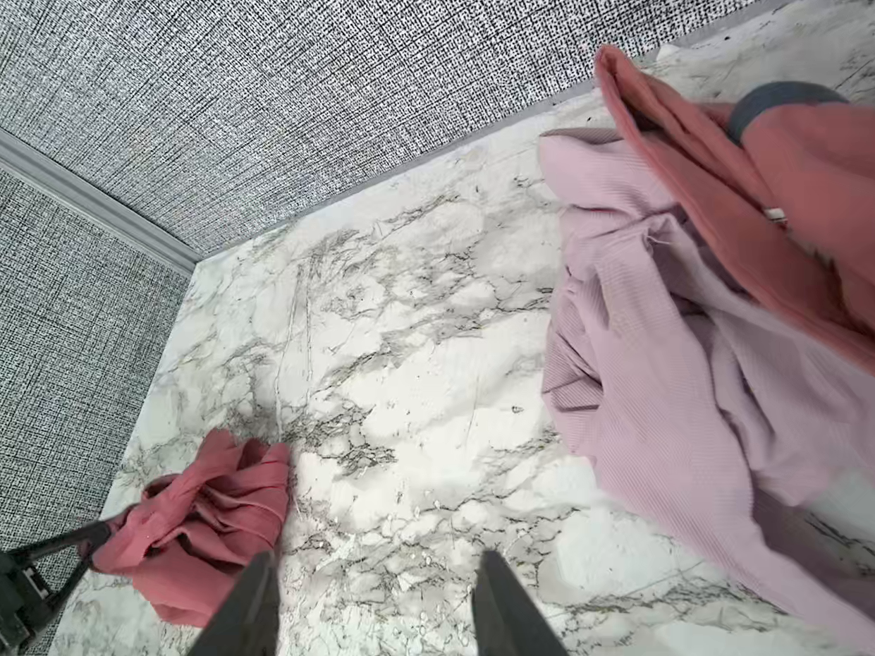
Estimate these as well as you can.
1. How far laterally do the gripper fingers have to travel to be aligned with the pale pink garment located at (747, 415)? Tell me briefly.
162 millimetres right.
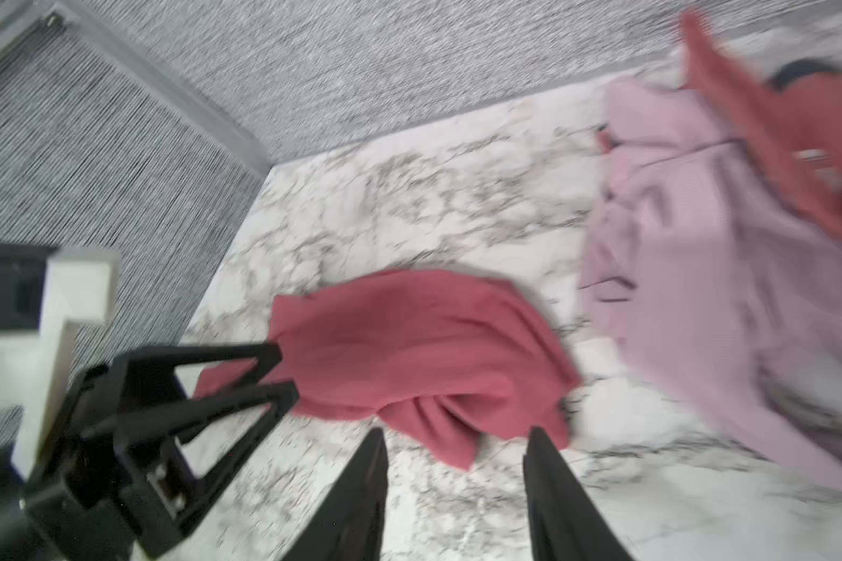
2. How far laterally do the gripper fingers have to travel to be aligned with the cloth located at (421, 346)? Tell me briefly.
33 millimetres left.
